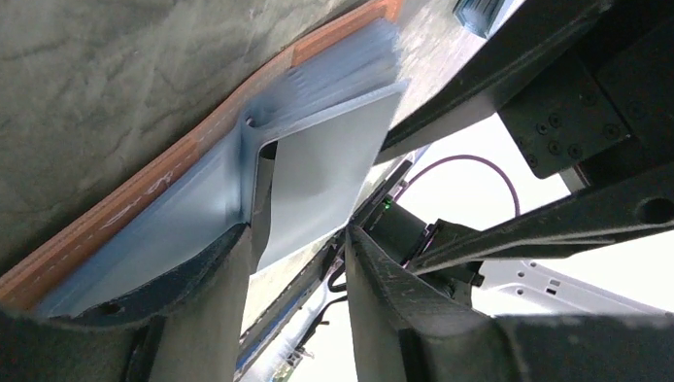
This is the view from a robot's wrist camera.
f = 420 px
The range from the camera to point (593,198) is 137 mm.
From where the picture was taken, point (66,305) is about 89 mm away.
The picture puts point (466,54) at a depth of 471 mm.
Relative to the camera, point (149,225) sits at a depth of 101 mm.
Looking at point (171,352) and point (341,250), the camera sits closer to point (171,352).
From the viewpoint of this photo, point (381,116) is 141 mm away.
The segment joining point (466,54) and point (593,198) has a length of 373 mm.
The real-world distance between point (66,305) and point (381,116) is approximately 104 mm.
